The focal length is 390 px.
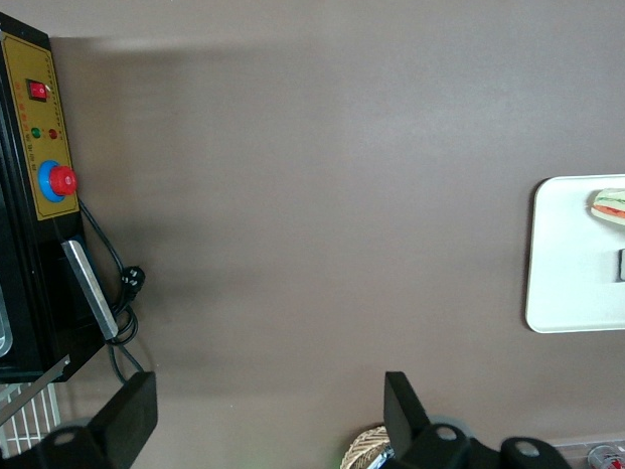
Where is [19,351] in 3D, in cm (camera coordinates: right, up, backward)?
(-35.7, -14.3, -47.1)

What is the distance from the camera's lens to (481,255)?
62.5 cm

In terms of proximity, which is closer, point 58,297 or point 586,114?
point 58,297

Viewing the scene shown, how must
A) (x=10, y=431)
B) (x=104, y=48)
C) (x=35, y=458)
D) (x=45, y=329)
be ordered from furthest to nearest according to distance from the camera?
(x=10, y=431) → (x=104, y=48) → (x=45, y=329) → (x=35, y=458)

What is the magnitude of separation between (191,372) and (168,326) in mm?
90

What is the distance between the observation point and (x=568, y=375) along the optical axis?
2.209 ft

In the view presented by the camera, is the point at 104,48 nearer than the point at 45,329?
No

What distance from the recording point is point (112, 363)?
0.649 meters

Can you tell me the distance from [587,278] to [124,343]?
0.767 meters

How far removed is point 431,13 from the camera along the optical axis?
0.553 m

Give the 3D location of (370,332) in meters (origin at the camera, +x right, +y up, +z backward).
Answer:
(0.097, -0.164, -0.649)

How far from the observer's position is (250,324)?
63.9 cm

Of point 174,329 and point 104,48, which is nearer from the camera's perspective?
point 104,48

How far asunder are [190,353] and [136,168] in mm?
311

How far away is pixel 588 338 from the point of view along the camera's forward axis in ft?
2.171

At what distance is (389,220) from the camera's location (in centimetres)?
61.0

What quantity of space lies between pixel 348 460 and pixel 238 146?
1.765 feet

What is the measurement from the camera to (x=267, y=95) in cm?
57.1

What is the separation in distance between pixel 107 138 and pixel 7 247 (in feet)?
0.677

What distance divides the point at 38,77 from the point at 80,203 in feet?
0.577

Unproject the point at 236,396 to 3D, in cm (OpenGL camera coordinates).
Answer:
(-13.1, -27.7, -66.4)

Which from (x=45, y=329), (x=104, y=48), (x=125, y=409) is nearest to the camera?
(x=125, y=409)

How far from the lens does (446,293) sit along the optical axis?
0.637 metres
